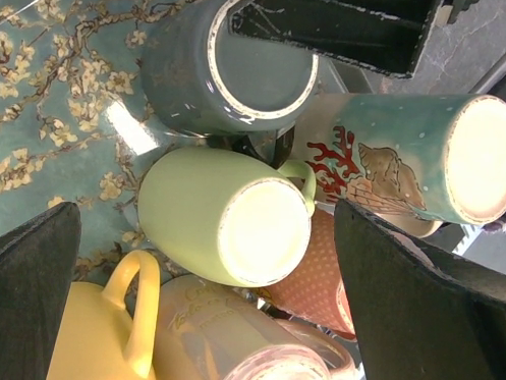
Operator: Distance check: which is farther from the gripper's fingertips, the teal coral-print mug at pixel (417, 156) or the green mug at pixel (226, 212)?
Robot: the teal coral-print mug
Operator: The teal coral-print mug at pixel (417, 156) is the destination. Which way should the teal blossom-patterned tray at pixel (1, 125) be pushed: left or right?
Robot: right
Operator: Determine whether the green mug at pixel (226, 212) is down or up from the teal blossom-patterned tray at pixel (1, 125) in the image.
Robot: down
